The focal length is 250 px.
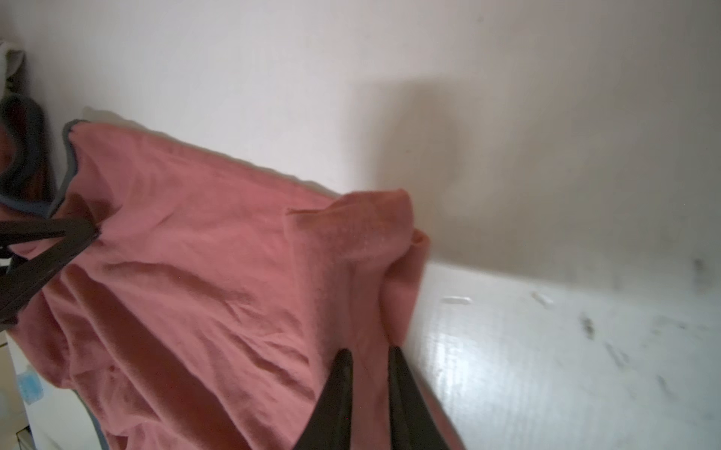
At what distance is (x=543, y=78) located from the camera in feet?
0.306

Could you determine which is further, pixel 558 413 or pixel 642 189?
pixel 558 413

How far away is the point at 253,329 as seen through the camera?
6.79 inches

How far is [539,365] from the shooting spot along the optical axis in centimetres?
11.0

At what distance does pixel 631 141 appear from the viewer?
87 millimetres

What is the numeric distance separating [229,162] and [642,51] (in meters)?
0.196

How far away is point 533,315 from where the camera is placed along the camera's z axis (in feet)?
0.352

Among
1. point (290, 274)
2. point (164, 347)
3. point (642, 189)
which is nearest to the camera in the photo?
point (642, 189)

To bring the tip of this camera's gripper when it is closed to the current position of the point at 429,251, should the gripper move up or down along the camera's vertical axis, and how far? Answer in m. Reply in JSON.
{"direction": "up", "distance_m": 0.036}

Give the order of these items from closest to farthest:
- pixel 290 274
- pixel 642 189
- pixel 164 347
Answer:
pixel 642 189
pixel 290 274
pixel 164 347

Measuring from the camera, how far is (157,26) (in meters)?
0.166

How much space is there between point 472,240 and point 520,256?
0.019 metres

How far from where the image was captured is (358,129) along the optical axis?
12.4 cm

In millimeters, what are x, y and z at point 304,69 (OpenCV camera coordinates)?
(-33, -73, 130)

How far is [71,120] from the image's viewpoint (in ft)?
0.737

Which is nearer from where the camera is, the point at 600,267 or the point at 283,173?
the point at 600,267

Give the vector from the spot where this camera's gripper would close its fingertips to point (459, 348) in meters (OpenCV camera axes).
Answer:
(0.045, 0.008, 0.028)

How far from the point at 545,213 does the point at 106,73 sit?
0.309m

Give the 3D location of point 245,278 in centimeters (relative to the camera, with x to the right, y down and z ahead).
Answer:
(-8.4, 3.8, 17.1)

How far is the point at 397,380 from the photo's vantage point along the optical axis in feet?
0.242

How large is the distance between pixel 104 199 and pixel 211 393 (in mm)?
183

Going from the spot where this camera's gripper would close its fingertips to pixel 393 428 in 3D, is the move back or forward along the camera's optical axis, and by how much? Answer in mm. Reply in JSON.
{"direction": "back", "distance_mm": 28}

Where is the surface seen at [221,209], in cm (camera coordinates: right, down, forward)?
(-9.9, -0.7, 17.0)

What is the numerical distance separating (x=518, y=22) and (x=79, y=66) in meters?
0.322

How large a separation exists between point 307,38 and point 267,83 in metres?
0.032

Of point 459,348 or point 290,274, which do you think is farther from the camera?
point 290,274

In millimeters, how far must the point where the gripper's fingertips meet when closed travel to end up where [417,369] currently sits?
53
